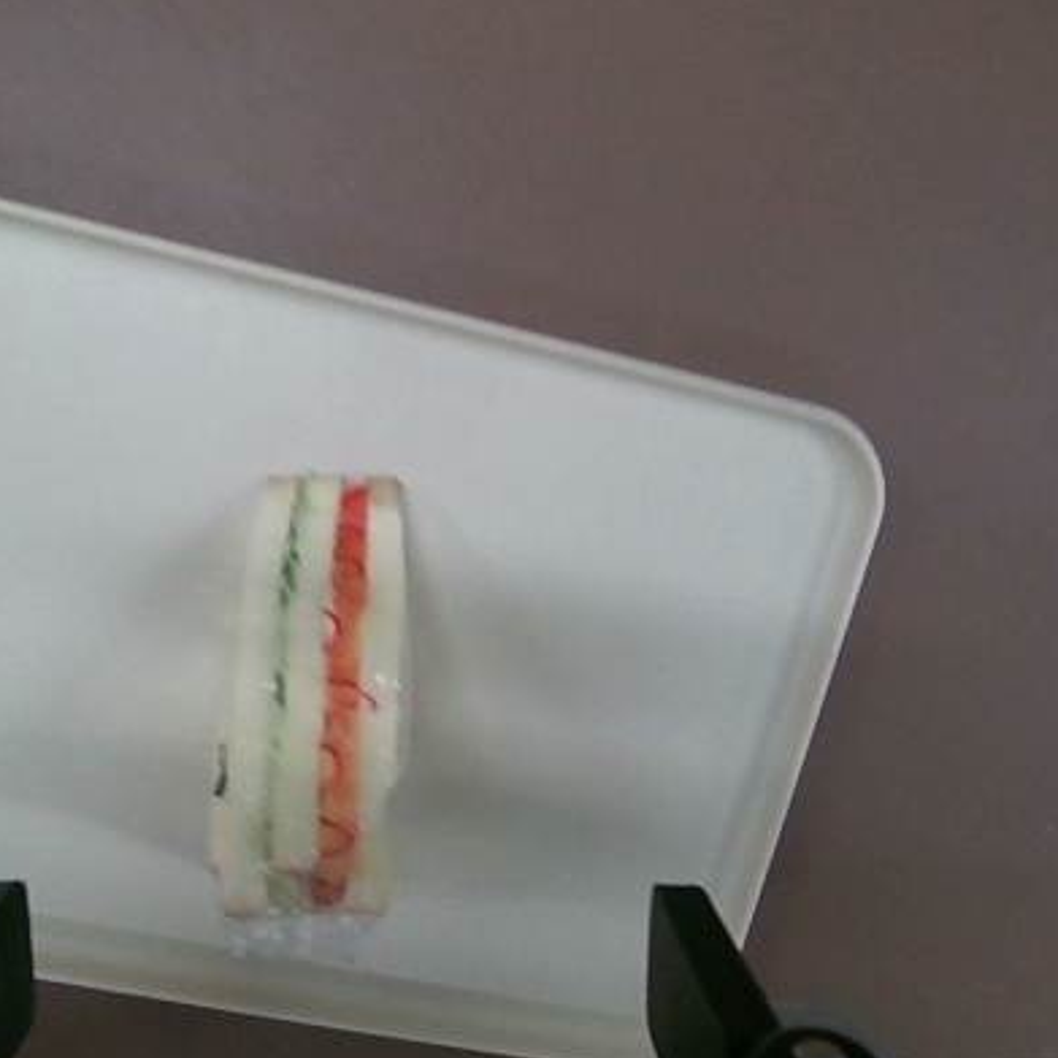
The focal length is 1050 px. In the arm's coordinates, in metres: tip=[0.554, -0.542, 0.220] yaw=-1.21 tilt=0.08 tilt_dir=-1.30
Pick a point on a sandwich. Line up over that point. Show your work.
Sandwich: pixel (320, 713)
Going straight down, the gripper lands at: (340, 650)
Error right in the image: about -0.007 m
Error up in the image: about -0.018 m
Image right, in the arm's axes = (cos(yaw), sin(yaw)) = (cos(-1.21), sin(-1.21)) = (0.353, -0.936)
Image up, in the arm's axes = (-sin(yaw), cos(yaw)) = (0.936, 0.353)
Move = error right * image right + error up * image up = -0.007 * (0.353, -0.936) + (-0.018) * (0.936, 0.353) = (-0.019, 0.000) m
Target = tip + move = (0.554, -0.542) + (-0.019, 0.000) = (0.535, -0.542) m
Distance to move = sqrt((-0.019)^2 + 0.000^2) = 0.019 m
Lined up to begin with (within 0.02 m)? 0.019 < 0.02, so yes
